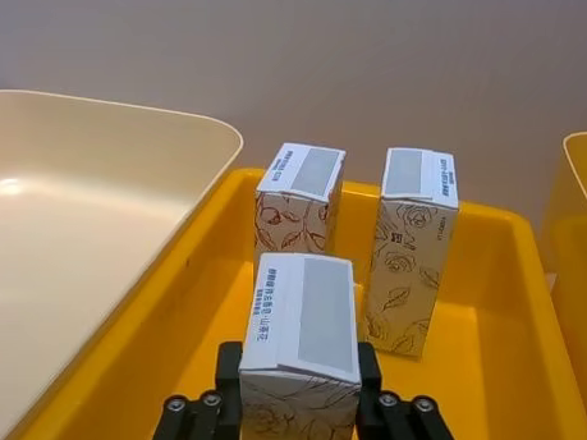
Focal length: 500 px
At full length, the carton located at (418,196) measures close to 11.1 cm.
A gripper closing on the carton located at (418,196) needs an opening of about 3.4 cm.
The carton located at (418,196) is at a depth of 22.9 cm.
